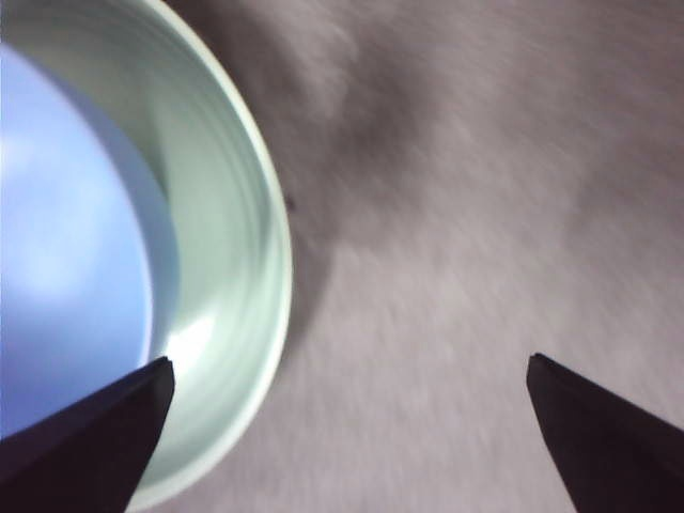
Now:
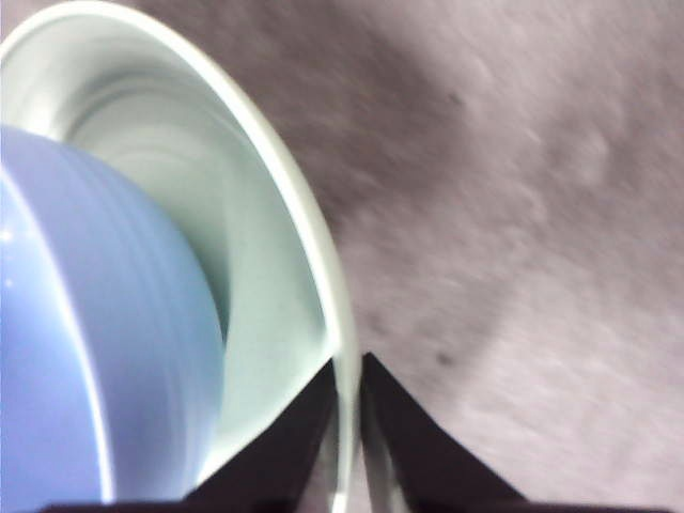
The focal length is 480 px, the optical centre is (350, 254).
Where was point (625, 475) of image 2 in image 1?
[446, 275]
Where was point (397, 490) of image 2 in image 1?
on the gripper
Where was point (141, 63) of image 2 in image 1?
out of view
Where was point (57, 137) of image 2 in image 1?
out of view
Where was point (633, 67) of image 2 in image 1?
out of view
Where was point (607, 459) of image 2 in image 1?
[430, 264]
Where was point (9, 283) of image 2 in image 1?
out of view
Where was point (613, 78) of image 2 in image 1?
out of view
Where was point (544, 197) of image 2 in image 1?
[353, 41]
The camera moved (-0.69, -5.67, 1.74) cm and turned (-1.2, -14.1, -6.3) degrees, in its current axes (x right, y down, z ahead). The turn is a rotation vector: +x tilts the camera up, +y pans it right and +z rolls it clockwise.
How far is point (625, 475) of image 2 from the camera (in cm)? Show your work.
In image 1: (446, 275)
Lens distortion: small
With the camera's turn undone = (446, 275) rotated by (1.2, 14.1, 6.3) degrees = (575, 284)
Shift in y = 284 - 475 = -191 px
Pixels from centre = 284 - 254 = 30 px
Depth = (focal length * move down - pixels from centre * move ahead) / shift = (480 * (-5.67) - 30 * 1.74) / (-191) = (-2721.6 - 52.2) / (-191) = -2773.8 / (-191) = 14.5 cm
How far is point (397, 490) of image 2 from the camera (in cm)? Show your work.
In image 1: it moves with the camera, so can't triangulate
Estimated depth ≈ 7.6 cm
